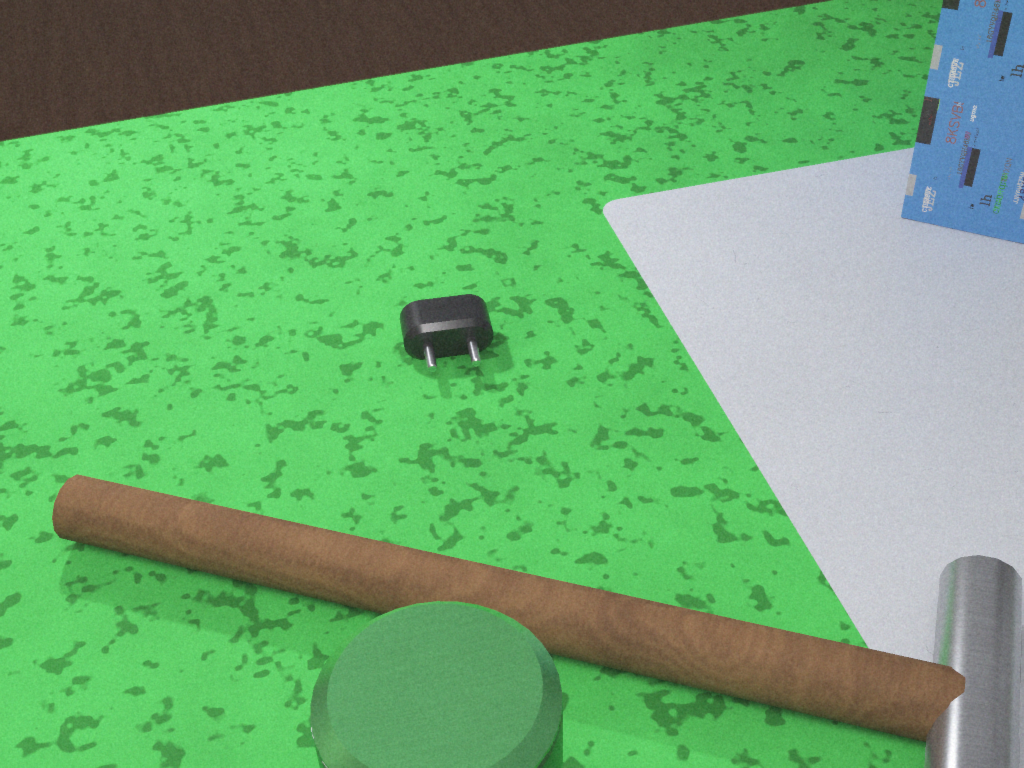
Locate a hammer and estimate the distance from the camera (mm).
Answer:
(613, 626), 415 mm

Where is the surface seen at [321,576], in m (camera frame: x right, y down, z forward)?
(-0.066, 0.067, 0.441)

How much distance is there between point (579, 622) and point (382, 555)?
7.3cm

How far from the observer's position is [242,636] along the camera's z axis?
1.467 ft

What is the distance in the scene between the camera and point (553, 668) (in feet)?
0.893

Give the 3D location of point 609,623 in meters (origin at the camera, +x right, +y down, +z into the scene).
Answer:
(0.032, 0.078, 0.416)

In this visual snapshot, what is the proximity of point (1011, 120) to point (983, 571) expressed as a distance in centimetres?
25.0

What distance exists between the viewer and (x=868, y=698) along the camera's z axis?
0.394m

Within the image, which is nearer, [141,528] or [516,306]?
[141,528]

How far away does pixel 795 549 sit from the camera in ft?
1.543

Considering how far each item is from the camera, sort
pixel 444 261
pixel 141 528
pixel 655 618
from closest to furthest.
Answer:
pixel 655 618 → pixel 141 528 → pixel 444 261

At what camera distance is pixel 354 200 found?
0.665m

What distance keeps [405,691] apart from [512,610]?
6.31 inches

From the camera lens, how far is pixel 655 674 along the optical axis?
416 millimetres

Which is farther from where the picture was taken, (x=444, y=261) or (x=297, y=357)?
(x=444, y=261)

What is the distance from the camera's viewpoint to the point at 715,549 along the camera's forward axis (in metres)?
0.471

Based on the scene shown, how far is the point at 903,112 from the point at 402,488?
1.289 ft

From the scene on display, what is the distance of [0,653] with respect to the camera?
445 mm
